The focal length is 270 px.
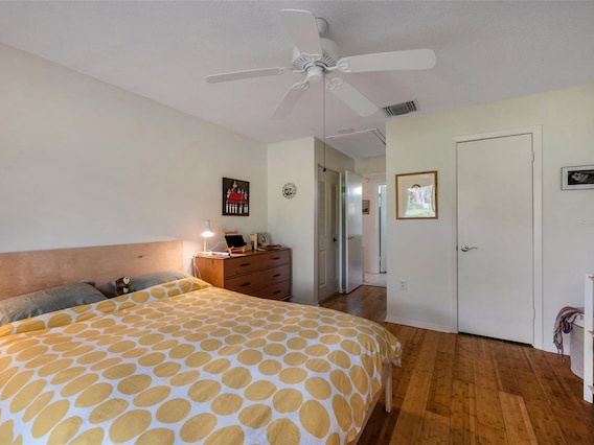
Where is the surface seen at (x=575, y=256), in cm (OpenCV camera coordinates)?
(252, 31, 259)

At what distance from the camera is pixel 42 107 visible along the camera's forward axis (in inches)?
75.8

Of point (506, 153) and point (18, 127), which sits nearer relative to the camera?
point (18, 127)

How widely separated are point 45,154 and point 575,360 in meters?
4.40

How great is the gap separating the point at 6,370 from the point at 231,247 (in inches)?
89.5

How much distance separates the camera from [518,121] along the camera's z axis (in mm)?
2793

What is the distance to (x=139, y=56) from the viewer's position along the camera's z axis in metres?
1.93

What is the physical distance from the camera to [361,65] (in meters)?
1.51

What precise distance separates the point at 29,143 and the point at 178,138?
4.11ft

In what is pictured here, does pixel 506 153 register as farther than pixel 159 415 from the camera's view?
Yes

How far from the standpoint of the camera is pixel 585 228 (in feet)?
8.38

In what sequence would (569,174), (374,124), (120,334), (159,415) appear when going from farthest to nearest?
(374,124) → (569,174) → (120,334) → (159,415)

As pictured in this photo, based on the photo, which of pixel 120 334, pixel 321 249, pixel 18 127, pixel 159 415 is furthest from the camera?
pixel 321 249

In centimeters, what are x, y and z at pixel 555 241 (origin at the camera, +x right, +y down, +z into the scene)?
(241, 18, 265)

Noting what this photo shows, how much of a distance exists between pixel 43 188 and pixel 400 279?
3565 mm

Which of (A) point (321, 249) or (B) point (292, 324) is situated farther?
(A) point (321, 249)

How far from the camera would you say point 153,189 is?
2.64m

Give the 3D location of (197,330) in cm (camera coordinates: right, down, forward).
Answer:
(-58, 63, 154)

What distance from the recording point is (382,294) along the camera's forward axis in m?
4.62

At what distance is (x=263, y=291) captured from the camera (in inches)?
131

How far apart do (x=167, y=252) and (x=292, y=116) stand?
202 centimetres

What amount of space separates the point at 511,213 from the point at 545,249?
420 millimetres

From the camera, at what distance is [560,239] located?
2.64 metres
